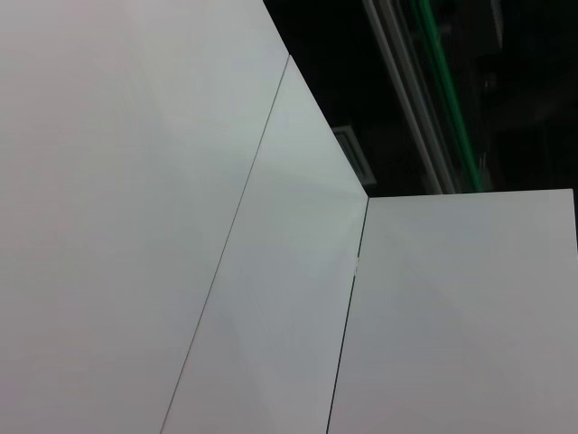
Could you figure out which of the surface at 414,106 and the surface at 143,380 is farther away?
The more distant is the surface at 414,106.
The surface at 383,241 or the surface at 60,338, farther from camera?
Farther: the surface at 383,241
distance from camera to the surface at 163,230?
Looks like 22.9 inches.
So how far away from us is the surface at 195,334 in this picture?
Roughly 24.2 inches.
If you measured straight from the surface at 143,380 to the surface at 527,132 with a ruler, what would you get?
116.9 inches
